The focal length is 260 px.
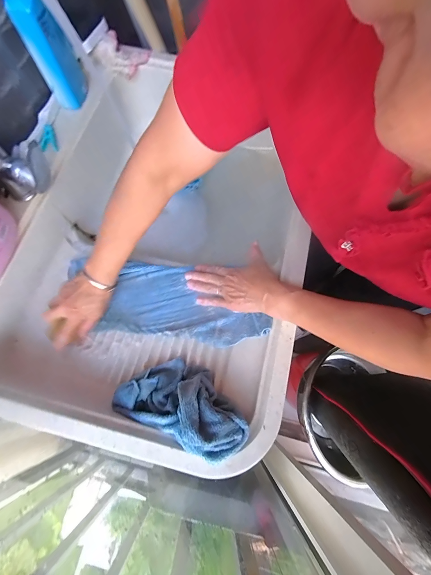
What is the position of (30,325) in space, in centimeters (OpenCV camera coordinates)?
(-36.8, 7.6, 51.7)

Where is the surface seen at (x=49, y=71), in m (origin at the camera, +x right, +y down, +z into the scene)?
(-0.312, -0.407, 0.490)

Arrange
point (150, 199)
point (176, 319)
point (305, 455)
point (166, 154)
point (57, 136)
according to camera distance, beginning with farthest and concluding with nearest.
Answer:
point (305, 455), point (57, 136), point (176, 319), point (150, 199), point (166, 154)

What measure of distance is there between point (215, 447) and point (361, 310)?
26.1cm

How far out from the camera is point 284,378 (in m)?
0.397

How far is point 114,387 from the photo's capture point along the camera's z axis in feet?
1.481

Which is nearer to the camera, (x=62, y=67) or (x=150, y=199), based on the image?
(x=150, y=199)

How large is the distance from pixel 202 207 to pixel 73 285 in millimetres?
323

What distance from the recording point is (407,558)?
769 mm

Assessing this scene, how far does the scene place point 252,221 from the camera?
24.41 inches

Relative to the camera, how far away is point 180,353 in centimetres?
45.0

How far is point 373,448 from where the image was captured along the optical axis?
0.503 metres

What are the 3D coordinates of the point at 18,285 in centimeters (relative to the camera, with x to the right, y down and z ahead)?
(-38.0, -0.4, 50.2)

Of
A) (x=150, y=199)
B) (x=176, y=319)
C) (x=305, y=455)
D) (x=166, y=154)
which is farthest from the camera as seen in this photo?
(x=305, y=455)

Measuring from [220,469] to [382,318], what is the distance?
0.289 m

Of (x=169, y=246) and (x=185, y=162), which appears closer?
(x=185, y=162)

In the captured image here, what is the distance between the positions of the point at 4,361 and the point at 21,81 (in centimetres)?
50.7

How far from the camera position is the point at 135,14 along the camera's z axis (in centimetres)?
60.0

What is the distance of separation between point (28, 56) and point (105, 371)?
591mm

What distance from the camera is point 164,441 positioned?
0.371 m

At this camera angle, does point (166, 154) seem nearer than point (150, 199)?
Yes

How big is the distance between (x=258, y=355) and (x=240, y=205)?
354mm

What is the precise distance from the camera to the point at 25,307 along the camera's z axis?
513 mm
